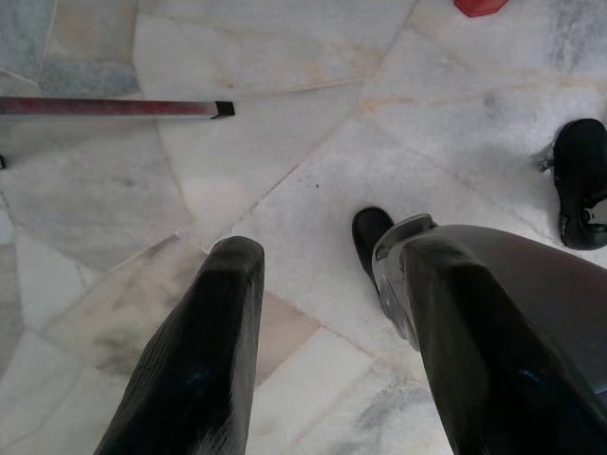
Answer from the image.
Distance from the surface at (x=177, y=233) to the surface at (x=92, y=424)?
42.0 cm
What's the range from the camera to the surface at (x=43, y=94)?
62.9 cm
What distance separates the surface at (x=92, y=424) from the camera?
73.1 cm
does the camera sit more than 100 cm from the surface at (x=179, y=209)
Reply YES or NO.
NO
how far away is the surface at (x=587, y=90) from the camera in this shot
57.4 cm
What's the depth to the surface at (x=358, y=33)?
57.9 cm
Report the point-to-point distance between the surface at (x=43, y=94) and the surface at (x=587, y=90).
85.7 cm
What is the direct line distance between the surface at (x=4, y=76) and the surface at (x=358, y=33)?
57.9 cm
